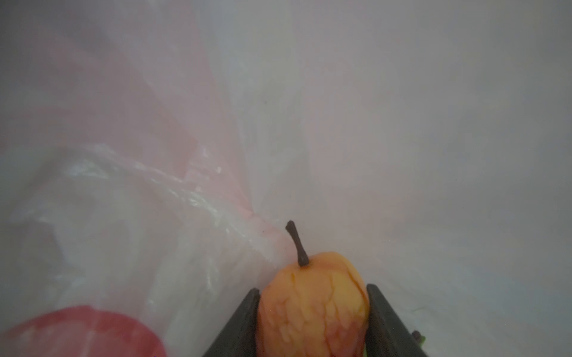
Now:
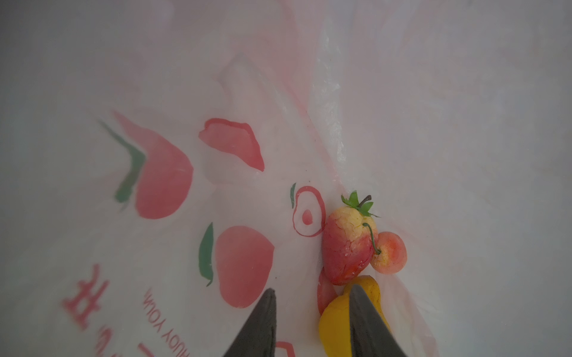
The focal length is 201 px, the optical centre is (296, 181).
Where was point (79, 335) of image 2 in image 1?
out of view
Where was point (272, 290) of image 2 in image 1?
moved
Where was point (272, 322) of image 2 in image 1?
on the gripper
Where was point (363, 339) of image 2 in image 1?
on the gripper
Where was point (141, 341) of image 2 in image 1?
out of view
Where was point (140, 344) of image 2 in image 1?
out of view
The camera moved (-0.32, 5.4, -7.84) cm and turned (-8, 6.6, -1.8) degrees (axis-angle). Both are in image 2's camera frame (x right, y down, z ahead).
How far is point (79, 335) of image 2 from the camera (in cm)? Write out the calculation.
In image 1: out of view, so can't triangulate
Estimated depth: about 10.5 cm
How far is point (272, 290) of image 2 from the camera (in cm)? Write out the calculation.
In image 1: it moved, so can't triangulate
Estimated depth: about 8.6 cm
